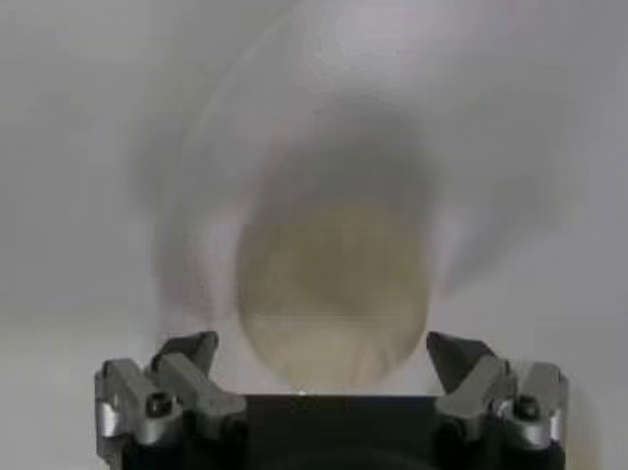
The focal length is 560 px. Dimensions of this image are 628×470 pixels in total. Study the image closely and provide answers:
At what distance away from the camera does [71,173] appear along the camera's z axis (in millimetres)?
250

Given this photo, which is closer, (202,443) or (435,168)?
(202,443)

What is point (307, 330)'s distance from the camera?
0.840 ft

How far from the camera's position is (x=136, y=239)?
0.831ft

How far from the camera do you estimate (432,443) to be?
5.89 inches

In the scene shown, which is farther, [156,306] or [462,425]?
[156,306]

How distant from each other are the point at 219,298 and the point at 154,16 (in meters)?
0.13

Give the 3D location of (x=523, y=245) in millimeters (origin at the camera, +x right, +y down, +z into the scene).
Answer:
(98, 5, 263)

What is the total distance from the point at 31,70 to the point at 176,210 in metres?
0.10

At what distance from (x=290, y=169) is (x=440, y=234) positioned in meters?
0.08

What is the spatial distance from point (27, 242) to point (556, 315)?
9.79 inches

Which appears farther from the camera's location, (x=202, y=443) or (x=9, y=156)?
(x=9, y=156)

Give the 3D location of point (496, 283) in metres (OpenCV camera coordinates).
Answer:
(0.085, 0.022, 0.264)

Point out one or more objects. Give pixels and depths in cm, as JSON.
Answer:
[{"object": "bun", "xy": [330, 303], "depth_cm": 25.6}]

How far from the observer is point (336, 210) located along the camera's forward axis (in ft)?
0.84

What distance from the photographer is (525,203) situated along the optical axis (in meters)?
0.26

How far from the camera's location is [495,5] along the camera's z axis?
24.1 cm

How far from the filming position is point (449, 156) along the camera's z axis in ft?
0.85
